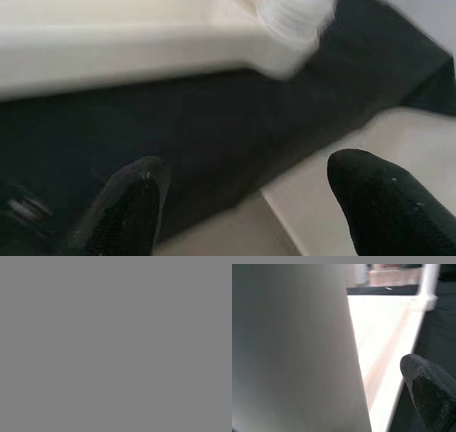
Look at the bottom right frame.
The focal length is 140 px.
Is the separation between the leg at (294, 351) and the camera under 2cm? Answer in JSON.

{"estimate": false}

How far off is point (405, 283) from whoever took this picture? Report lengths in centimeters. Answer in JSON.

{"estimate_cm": 94.8}

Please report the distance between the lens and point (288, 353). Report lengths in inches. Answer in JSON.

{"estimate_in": 1.9}

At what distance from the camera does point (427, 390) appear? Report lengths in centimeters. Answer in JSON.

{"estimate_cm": 6.7}

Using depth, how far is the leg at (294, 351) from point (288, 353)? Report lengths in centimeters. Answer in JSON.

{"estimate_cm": 0.2}

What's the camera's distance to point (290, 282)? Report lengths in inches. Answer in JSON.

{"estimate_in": 1.6}

